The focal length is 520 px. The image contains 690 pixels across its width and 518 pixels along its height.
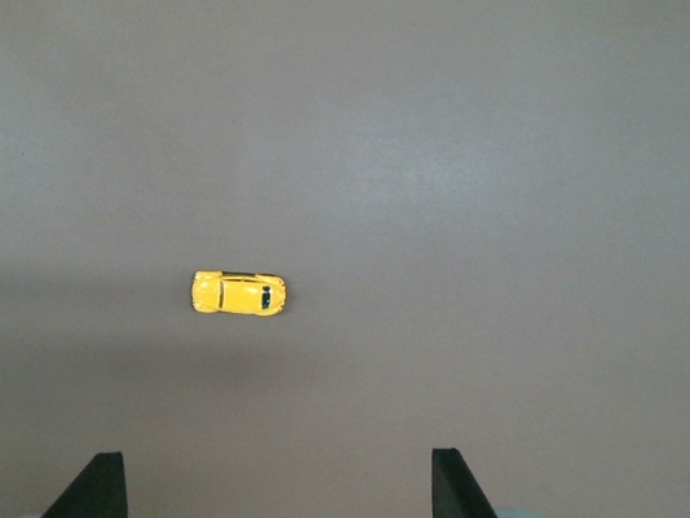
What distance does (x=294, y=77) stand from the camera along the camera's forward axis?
0.592 metres

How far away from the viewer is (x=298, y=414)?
0.620 metres

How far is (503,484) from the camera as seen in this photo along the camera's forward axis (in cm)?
63.8

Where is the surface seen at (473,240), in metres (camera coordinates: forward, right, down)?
(0.615, 0.148, -0.021)

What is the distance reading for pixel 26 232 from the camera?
59.0 cm

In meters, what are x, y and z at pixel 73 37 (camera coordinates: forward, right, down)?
(0.577, -0.310, -0.253)

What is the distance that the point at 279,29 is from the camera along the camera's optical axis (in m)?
0.587

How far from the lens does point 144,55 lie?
0.582m

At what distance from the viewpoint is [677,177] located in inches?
24.44

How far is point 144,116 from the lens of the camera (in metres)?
0.587

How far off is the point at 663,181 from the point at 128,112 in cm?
62.1

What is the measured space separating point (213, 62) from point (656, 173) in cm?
52.4

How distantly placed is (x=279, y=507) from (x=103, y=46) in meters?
0.583

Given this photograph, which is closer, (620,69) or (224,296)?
(224,296)

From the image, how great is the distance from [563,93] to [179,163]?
1.462 feet

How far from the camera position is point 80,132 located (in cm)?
58.5

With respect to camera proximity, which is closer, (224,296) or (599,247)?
(224,296)

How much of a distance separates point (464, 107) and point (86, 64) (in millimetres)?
433

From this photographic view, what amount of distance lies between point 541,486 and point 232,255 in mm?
466

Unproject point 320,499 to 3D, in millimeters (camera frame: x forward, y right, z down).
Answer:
(629, -31, 294)
